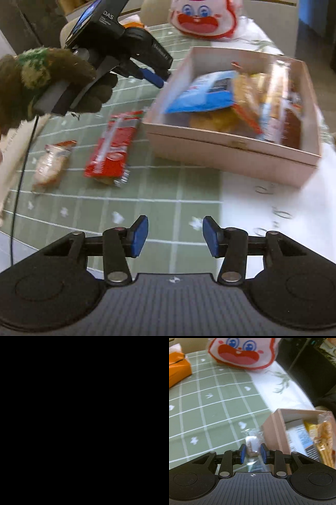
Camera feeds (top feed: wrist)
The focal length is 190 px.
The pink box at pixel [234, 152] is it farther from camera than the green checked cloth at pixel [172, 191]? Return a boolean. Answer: false
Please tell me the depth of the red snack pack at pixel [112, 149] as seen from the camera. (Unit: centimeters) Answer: Around 26.9 centimeters.
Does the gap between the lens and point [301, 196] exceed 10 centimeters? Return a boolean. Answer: true
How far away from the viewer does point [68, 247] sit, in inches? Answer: That's 3.0 inches.
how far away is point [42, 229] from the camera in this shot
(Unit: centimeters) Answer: I'd say 25.3 centimeters.
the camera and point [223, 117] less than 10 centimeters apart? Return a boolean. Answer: false
